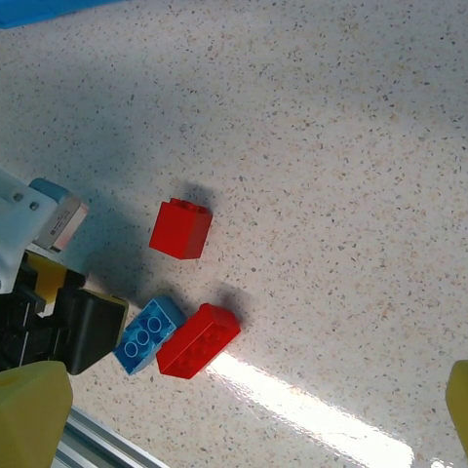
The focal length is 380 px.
Query: In 3D, how far are the fingertips from the red lego located at (213,327)?
Result: approximately 19.9 cm
Query: With respect to the gripper, is the blue brick located at (158,321) located on the left or on the right?
Result: left
Query: what depth is the blue brick located at (158,321) at
Result: approximately 31.8 cm
